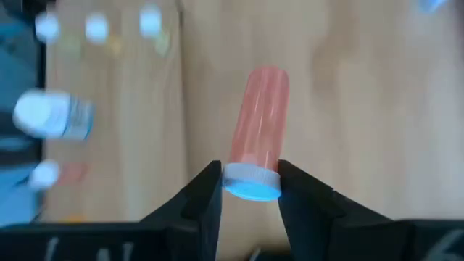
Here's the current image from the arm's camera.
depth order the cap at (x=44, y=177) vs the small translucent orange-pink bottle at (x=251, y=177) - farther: The cap.
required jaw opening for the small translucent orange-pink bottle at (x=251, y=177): 2.2 cm.
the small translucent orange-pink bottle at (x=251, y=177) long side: 6.5 cm.
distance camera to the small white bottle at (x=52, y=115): 25.5 cm.
